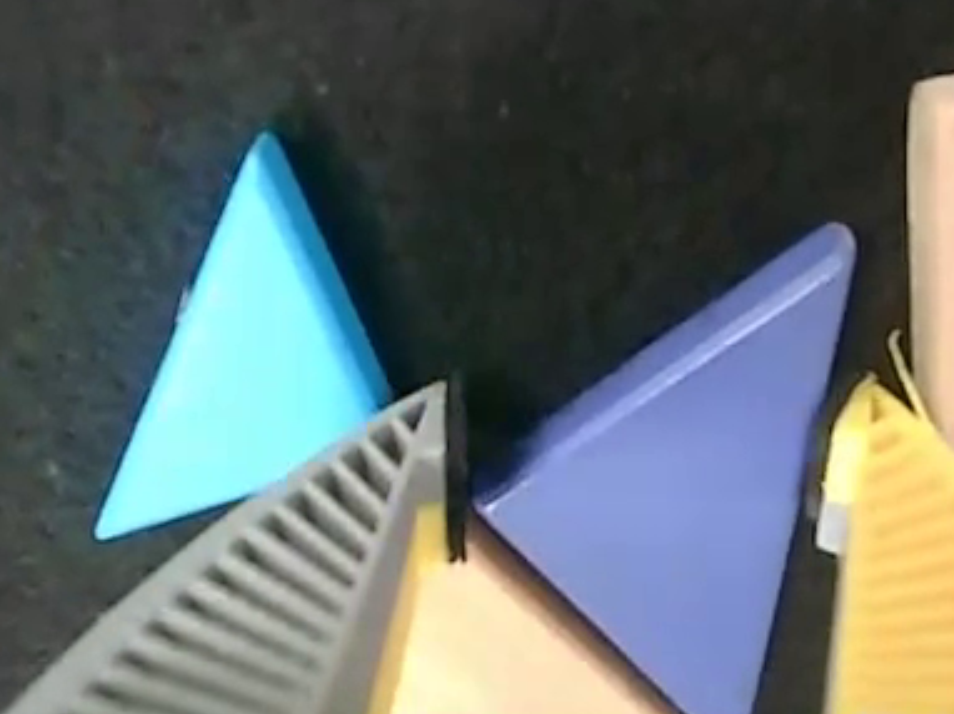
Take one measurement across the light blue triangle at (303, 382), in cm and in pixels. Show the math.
Actual size ≈ 2.1 cm
Opposite edges: (174, 332), (376, 411)
Size in pixels = √((376 − 174)² + (411 − 332)²) = 217 px
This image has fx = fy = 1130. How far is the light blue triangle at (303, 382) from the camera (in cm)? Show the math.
Depth = focal length × actual size / size in pixels = 1130 × 2.1 / 217 = 10.9 cm
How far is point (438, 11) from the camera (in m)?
0.103
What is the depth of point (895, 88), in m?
0.106
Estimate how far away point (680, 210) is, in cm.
11.2
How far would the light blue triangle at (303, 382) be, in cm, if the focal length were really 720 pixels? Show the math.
Depth = focal length × actual size / size in pixels = 720 × 2.1 / 217 = 7.0 cm
